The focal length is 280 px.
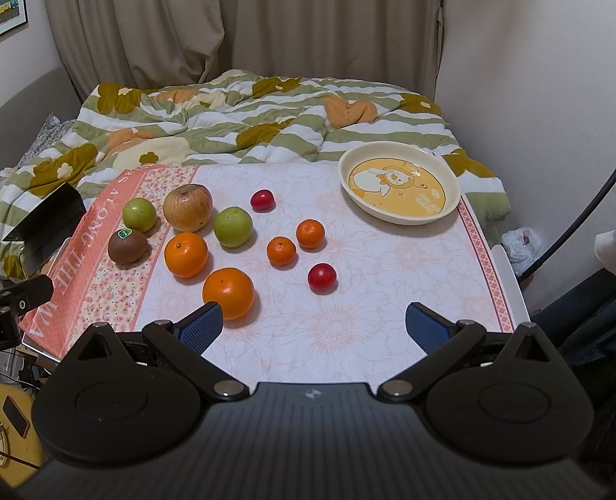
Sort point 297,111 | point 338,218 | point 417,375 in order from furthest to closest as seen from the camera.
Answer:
point 297,111, point 338,218, point 417,375

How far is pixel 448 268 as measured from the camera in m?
0.355

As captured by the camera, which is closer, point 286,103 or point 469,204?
point 469,204

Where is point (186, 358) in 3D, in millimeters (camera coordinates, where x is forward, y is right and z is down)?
(69, -35, 34)

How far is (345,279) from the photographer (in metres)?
0.349

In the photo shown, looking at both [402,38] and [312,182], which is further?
[402,38]

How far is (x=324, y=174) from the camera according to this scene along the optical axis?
18.91 inches

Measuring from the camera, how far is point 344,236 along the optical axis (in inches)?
15.42

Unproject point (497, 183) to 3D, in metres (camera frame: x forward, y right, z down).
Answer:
(0.615, 0.472, -0.136)

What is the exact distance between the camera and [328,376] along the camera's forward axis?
26.9 cm

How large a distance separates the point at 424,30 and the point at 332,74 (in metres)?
0.568

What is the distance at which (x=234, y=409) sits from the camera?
4.9 centimetres

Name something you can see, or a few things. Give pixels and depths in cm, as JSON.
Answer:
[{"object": "green sticker", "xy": [124, 234], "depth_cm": 34.0}, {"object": "small green apple", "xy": [139, 214], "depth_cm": 36.6}]

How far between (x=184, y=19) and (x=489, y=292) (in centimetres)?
155.3

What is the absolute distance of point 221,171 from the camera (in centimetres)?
48.9

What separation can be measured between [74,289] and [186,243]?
0.715 ft

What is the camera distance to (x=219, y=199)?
442 millimetres

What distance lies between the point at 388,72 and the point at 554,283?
4.430ft
